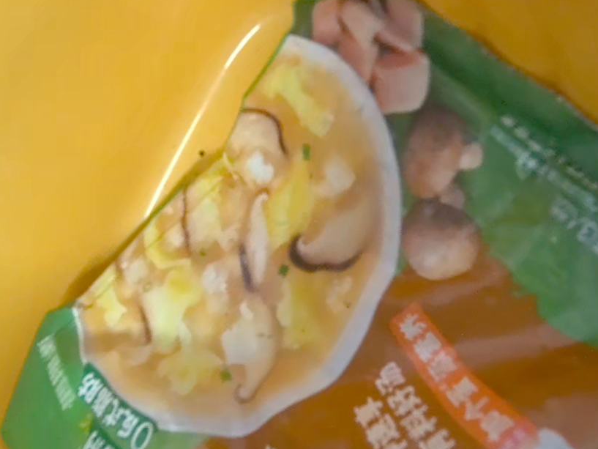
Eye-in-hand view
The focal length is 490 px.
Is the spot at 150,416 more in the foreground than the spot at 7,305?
Yes
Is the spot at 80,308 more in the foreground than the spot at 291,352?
No
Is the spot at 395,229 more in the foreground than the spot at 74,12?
Yes
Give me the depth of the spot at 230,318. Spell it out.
Twelve centimetres
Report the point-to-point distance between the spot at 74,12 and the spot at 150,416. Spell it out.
Nine centimetres
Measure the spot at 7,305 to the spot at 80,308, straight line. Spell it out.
Three centimetres
